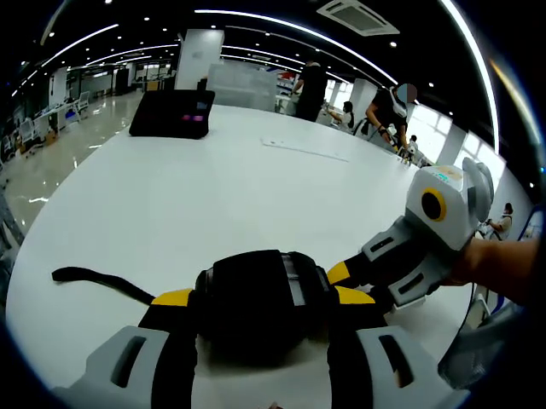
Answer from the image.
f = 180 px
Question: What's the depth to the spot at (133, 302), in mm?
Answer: around 110 mm

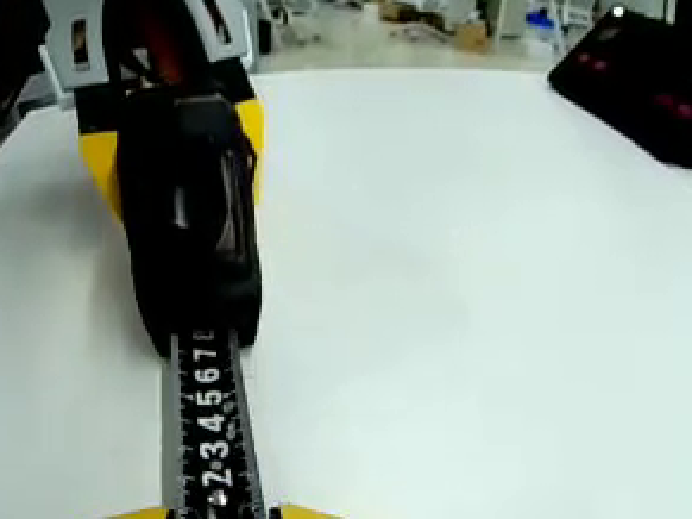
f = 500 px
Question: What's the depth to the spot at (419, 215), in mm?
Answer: around 270 mm

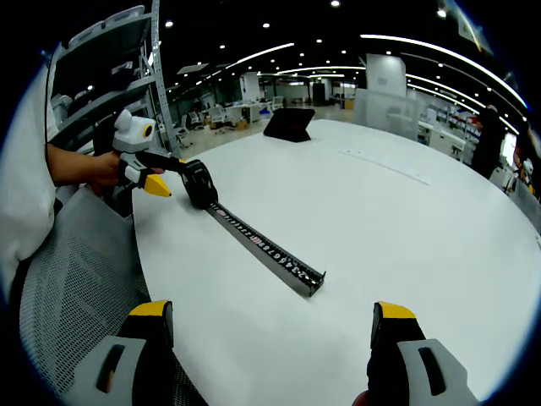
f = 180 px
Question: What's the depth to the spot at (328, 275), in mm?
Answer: around 195 mm

